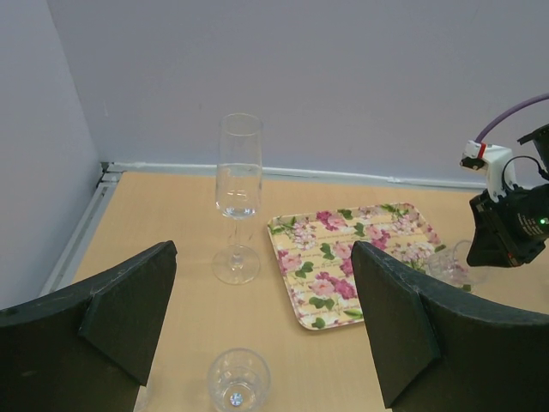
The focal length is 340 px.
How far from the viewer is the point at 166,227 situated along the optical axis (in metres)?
0.567

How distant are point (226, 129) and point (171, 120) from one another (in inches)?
12.86

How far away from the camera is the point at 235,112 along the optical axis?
634 millimetres

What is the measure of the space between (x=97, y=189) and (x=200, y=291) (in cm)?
32.6

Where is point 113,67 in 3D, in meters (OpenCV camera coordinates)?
(-0.281, -0.246, 0.572)

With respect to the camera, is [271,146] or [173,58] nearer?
[173,58]

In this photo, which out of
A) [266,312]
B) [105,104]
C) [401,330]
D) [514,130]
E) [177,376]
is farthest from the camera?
[514,130]

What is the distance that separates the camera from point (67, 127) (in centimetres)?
57.0

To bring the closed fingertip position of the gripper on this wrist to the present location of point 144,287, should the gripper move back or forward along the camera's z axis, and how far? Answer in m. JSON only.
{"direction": "back", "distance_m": 0.035}

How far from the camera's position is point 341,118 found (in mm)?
647

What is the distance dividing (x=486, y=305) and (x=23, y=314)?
10.3 cm

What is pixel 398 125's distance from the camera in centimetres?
65.9

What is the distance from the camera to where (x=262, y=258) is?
53.8 centimetres

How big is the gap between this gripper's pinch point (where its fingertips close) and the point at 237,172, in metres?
0.255

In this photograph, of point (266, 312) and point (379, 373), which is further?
point (266, 312)

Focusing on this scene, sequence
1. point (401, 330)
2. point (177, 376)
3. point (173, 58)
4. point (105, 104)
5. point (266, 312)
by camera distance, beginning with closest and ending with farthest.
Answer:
1. point (401, 330)
2. point (177, 376)
3. point (266, 312)
4. point (173, 58)
5. point (105, 104)

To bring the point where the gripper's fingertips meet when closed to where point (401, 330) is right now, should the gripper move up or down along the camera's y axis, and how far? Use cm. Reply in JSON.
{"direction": "down", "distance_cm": 1.8}

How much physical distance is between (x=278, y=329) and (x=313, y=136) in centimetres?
38.5

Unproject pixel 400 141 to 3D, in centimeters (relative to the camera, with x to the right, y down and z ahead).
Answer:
(25.2, -14.2, 68.4)

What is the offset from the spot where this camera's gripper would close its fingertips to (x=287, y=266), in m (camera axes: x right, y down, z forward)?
(0.023, 0.071, 0.377)

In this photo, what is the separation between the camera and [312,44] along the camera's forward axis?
55.3 cm

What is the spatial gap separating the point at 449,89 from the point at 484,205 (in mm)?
282

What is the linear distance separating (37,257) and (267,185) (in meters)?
0.399

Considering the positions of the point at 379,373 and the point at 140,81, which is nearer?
the point at 379,373

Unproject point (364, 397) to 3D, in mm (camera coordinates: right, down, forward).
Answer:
(105, 225, 401)

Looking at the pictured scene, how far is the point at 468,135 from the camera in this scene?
676 mm

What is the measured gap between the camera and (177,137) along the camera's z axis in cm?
66.6
